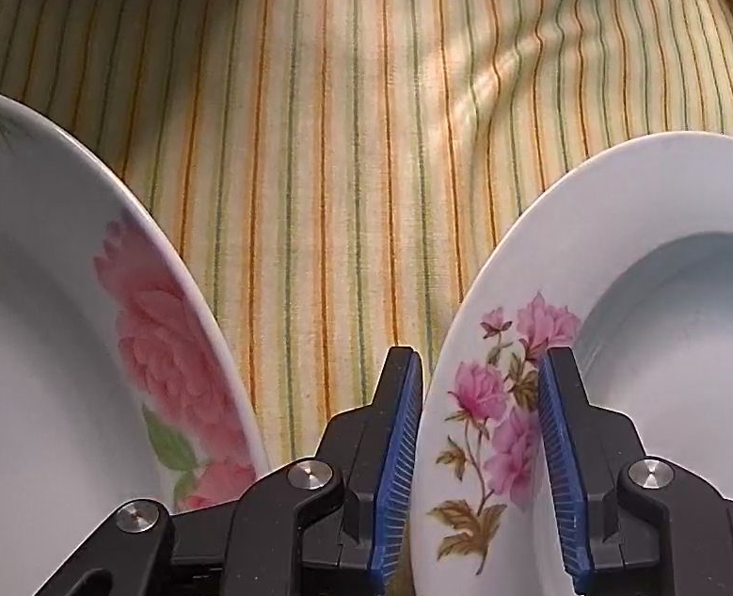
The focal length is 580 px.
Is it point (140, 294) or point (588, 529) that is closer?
point (588, 529)

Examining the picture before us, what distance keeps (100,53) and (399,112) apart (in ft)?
0.29

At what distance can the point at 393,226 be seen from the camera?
150 mm

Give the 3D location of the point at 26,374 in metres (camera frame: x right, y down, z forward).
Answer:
(-0.082, 0.021, 0.122)

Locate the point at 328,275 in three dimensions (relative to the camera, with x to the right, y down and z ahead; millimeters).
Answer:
(-9, -5, 145)

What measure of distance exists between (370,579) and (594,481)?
0.04 meters

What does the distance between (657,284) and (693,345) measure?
2.7cm

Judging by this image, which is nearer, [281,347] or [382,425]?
[382,425]

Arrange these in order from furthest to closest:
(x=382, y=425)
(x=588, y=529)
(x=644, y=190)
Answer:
(x=644, y=190) → (x=382, y=425) → (x=588, y=529)

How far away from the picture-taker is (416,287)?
0.488ft

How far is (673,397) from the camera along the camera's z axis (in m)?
0.15

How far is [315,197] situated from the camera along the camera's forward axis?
0.484ft

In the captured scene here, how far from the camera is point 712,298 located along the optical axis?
0.15 m

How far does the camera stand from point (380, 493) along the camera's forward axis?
0.08 meters

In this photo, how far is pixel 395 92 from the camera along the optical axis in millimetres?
156

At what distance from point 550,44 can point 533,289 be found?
9.4cm

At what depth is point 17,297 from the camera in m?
0.12
